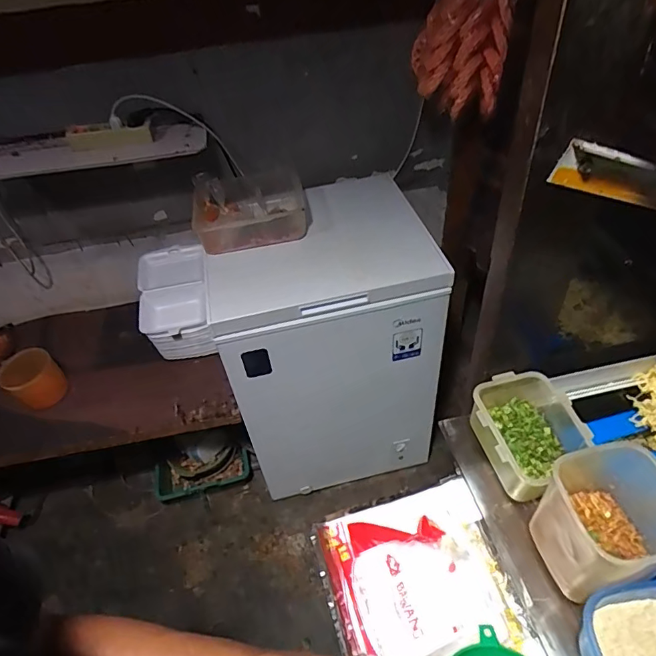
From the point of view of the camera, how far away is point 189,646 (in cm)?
41.4

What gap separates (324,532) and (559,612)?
28.6cm

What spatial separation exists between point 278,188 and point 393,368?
22.82 inches

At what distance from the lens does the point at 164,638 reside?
0.413m

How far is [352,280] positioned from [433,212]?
400 mm

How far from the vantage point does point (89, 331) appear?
1.424 m

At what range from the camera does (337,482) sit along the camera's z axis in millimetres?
1571

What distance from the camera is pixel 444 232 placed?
1.594m

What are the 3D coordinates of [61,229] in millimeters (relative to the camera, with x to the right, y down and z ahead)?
(-723, -268, 1292)

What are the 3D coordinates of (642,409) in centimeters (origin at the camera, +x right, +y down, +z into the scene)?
(36.6, 9.5, 55.4)

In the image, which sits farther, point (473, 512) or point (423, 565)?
point (473, 512)

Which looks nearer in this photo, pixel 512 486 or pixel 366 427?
pixel 512 486

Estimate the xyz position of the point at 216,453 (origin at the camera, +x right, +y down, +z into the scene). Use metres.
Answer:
(-0.369, 0.413, 1.569)

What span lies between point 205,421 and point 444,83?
101.5 cm

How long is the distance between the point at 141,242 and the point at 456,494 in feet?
3.774

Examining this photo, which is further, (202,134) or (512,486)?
(202,134)

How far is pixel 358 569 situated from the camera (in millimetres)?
575

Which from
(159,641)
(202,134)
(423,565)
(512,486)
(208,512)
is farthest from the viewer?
(208,512)

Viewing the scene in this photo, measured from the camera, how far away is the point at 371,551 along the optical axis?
0.575m

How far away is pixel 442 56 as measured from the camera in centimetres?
109.0

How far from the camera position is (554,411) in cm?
55.0

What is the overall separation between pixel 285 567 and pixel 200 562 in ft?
0.879

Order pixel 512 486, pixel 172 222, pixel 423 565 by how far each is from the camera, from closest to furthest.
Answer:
1. pixel 512 486
2. pixel 423 565
3. pixel 172 222
